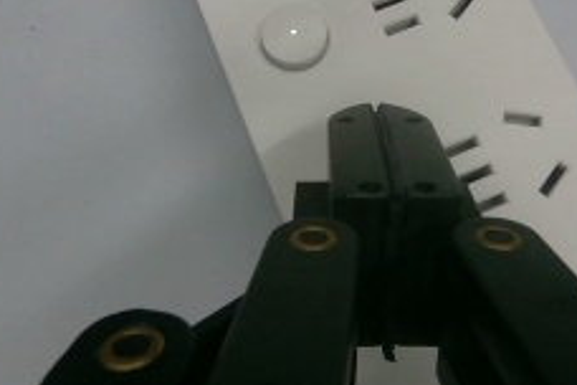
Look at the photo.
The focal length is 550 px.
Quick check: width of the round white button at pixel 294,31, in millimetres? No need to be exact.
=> 14
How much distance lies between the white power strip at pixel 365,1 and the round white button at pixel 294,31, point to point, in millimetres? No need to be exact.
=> 18
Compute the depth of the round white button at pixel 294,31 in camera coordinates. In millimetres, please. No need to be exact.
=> 120
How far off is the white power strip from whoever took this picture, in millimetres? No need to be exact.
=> 123
